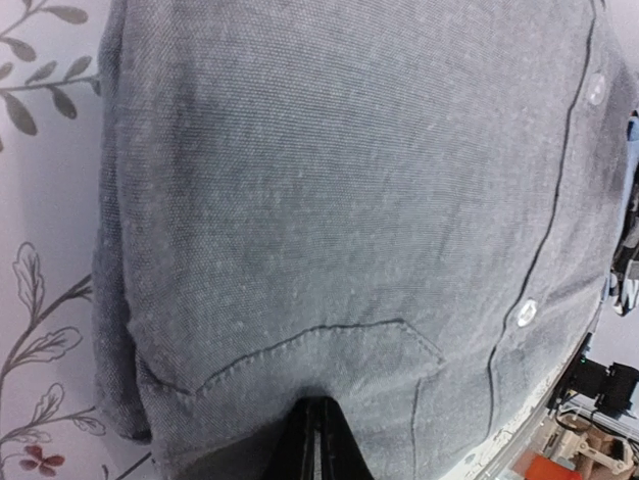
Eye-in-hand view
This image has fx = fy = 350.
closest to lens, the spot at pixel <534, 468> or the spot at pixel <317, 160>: the spot at pixel <317, 160>
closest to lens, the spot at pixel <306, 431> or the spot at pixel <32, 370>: the spot at pixel <32, 370>
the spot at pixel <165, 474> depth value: 7.0 cm
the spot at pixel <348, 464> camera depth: 6.2 cm
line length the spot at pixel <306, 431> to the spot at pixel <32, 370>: 6.6 cm
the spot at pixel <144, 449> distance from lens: 7.3 cm
